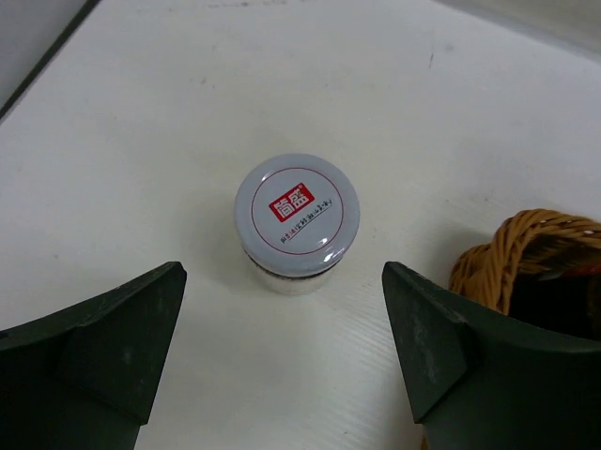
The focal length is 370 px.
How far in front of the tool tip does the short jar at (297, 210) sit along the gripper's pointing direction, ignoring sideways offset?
Roughly 3.6 cm.
